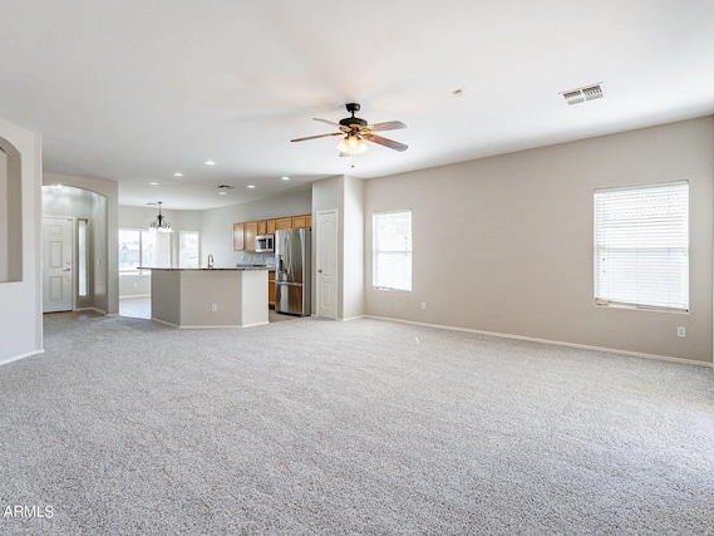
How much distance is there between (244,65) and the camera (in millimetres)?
3120

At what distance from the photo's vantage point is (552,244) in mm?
5204

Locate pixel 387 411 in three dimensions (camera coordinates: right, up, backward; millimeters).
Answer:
(240, -1122, -3050)

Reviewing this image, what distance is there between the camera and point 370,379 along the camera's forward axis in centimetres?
381

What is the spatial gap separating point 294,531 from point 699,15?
3.78 meters

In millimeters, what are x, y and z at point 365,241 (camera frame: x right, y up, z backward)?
(182, 517, -7654)

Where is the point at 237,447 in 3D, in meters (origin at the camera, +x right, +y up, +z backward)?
(-0.75, -1.13, -2.47)

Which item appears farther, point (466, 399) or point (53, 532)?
point (466, 399)

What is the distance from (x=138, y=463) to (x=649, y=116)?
5513 millimetres

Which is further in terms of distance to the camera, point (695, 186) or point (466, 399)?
point (695, 186)

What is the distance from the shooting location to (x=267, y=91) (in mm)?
3585

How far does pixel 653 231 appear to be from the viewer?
14.8 feet

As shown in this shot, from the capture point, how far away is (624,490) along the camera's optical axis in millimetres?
2005

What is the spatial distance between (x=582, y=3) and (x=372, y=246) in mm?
5462

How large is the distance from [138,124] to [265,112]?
5.15 ft

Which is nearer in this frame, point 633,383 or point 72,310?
point 633,383

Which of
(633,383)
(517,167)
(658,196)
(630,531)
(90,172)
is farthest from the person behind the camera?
(90,172)

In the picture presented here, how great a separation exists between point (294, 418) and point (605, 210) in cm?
446

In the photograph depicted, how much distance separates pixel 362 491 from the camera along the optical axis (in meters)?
2.01

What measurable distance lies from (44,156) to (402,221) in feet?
18.6

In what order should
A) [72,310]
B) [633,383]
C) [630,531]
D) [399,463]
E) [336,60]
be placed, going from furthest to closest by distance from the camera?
[72,310]
[633,383]
[336,60]
[399,463]
[630,531]

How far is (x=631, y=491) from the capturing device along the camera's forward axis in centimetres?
199

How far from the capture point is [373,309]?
7.58 metres
